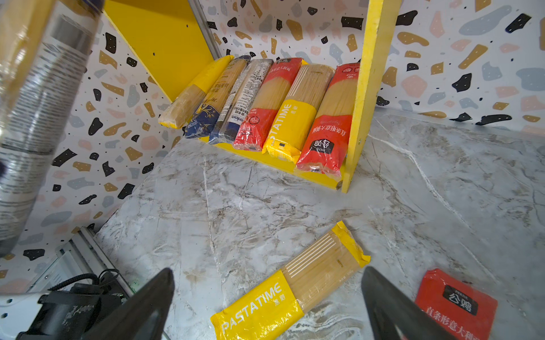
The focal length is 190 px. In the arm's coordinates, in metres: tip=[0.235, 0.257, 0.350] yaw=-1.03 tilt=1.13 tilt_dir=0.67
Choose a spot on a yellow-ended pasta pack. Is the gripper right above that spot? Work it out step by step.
Yellow-ended pasta pack: pixel (264, 313)
Where the gripper would land: (311, 307)
Error right in the image ≈ -0.087 m
Error up in the image ≈ -0.007 m
Image right, in the arm's axes = (cos(yaw), sin(yaw)) = (cos(-1.03), sin(-1.03)) = (0.515, -0.857)
Image up, in the arm's axes = (-sin(yaw), cos(yaw)) = (0.857, 0.515)
Move = error right × image right + error up × image up = -0.087 × (0.515, -0.857) + (-0.007) × (0.857, 0.515) = (-0.051, 0.071) m
Goal = tip + move = (0.235, 0.257) + (-0.051, 0.071) = (0.184, 0.328) m
Distance to move = √((-0.051)² + 0.071²) = 0.087 m
Lined up (within 0.02 m)? 0.087 ≥ 0.02, so no
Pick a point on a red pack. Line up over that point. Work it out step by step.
Red pack: pixel (462, 308)
Where the gripper would land: (311, 307)
Error right in the image ≈ 0.224 m
Error up in the image ≈ -0.005 m
Image right, in the arm's axes = (cos(yaw), sin(yaw)) = (cos(-1.03), sin(-1.03)) = (0.515, -0.857)
Image up, in the arm's axes = (-sin(yaw), cos(yaw)) = (0.857, 0.515)
Move = error right × image right + error up × image up = 0.224 × (0.515, -0.857) + (-0.005) × (0.857, 0.515) = (0.111, -0.195) m
Goal = tip + move = (0.235, 0.257) + (0.111, -0.195) = (0.346, 0.062) m
Distance to move = √(0.111² + (-0.195)²) = 0.224 m
Already lined up (within 0.02 m)? 0.224 ≥ 0.02, so no
